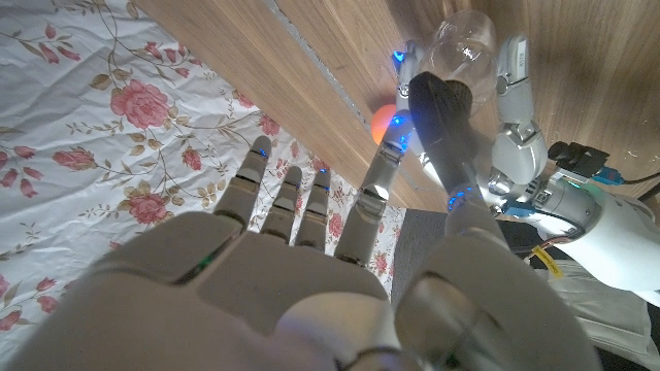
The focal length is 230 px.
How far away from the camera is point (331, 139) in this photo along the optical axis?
2.053ft

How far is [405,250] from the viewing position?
1.986 m

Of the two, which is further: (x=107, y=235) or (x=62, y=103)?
(x=107, y=235)

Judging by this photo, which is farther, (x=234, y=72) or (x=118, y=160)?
(x=234, y=72)

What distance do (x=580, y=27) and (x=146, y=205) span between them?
665 mm

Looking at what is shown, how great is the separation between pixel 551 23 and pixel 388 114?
8.39 inches

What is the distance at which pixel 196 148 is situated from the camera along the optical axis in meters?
0.495

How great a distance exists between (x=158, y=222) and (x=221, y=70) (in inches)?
12.45

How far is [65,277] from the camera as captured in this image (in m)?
0.368

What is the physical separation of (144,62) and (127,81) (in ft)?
0.155

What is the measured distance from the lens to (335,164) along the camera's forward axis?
0.769 m

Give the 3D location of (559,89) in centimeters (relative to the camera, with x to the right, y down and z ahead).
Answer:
(29.8, -12.8, 30.5)

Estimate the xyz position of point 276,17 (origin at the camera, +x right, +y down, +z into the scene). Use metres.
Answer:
(-0.084, -0.240, 0.339)

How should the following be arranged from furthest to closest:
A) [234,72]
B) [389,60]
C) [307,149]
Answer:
[307,149], [234,72], [389,60]

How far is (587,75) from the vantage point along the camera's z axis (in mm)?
281

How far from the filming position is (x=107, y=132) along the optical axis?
1.284 feet

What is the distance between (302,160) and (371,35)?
16.76 inches

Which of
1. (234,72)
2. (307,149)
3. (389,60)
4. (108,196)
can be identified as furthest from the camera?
(307,149)

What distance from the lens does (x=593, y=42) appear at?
24.9cm

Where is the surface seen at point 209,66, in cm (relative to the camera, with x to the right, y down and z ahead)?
(-26.8, -25.3, 49.8)

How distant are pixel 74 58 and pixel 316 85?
37.9 centimetres

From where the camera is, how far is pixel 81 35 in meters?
0.365
